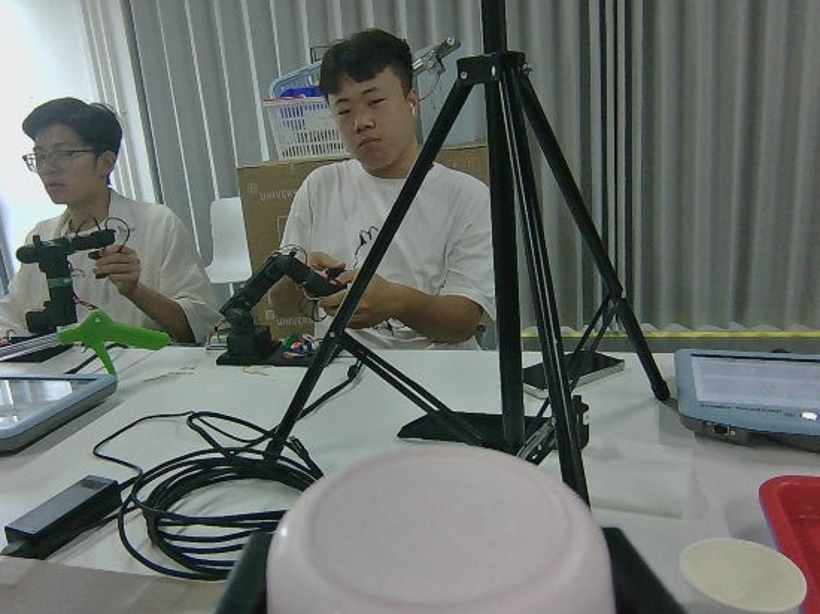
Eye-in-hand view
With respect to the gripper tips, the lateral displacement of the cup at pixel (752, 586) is 21 cm right.
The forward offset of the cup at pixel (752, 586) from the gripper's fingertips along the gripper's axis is 25 cm.
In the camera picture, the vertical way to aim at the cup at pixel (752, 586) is down.
